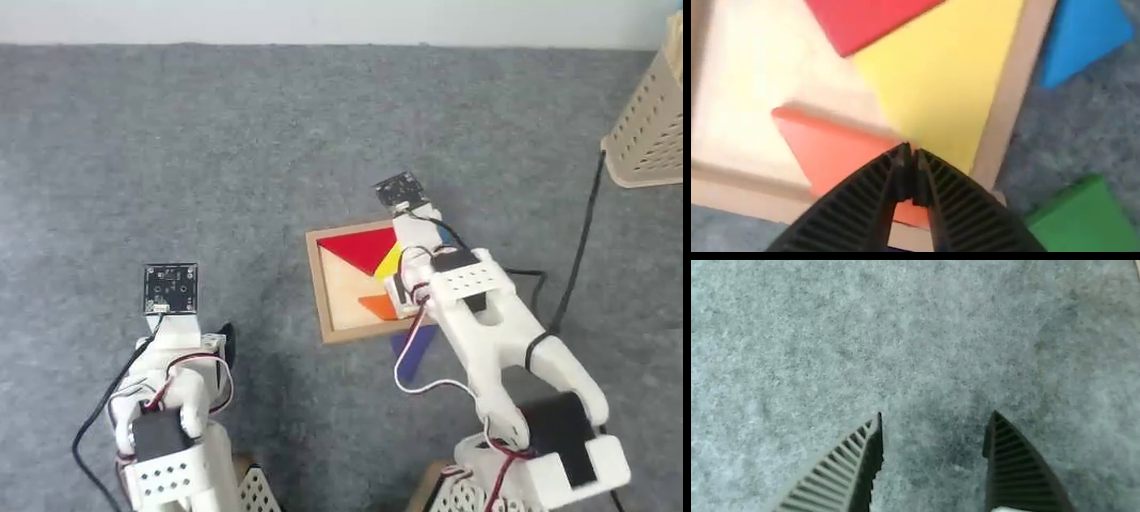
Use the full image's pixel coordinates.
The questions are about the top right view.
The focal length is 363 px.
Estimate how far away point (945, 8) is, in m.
0.115
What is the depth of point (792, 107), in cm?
12.6
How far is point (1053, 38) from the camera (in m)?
0.119
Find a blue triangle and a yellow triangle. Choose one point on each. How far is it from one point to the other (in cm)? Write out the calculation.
Blue triangle: pixel (1082, 18), depth ≈ 11.6 cm
Yellow triangle: pixel (948, 83), depth ≈ 11.9 cm
Difference across the image ≈ 4.7 cm
Depth difference = 11.9 - 11.6 = 0.3 cm
Straight-line distance = sqrt(difference across the image^2 + depth difference^2) = sqrt(4.7^2 + 0.3^2) = 4.7 cm
